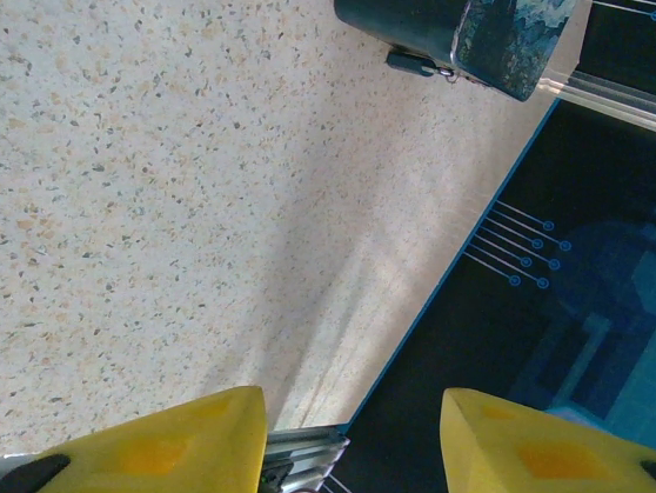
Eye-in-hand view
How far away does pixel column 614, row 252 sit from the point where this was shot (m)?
~0.706 m

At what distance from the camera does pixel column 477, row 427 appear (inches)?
~2.8 in

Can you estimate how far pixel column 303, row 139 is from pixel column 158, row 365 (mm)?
~158 mm

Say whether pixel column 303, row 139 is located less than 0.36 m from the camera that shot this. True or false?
True

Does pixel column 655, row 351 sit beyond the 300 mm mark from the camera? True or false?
True

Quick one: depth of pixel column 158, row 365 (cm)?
~27.2 cm

